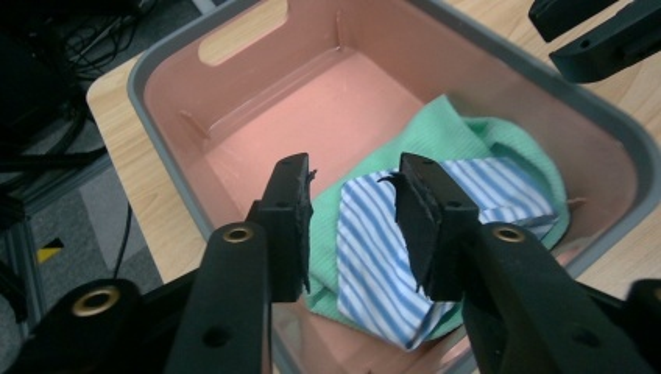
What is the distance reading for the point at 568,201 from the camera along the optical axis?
19.6cm

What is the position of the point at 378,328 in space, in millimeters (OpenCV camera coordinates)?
(27, 79, 189)

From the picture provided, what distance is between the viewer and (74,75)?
1333 millimetres

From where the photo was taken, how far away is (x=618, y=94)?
265 mm

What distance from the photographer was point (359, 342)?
0.214 meters

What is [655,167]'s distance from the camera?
14.6 centimetres

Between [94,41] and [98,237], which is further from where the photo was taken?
[94,41]

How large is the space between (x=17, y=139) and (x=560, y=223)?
154.2 centimetres

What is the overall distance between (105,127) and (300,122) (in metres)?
0.204

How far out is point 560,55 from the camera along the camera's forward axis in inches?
5.37

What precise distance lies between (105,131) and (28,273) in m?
1.007

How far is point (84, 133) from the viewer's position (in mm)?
1251

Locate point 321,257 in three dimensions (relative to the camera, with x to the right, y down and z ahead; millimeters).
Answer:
(-6, 45, 218)

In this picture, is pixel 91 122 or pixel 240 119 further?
pixel 91 122

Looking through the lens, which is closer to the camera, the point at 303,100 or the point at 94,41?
the point at 303,100

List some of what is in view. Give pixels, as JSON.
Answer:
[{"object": "cloth", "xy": [468, 187]}]

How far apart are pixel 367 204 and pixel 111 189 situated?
46.92 inches

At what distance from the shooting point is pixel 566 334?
0.161 feet
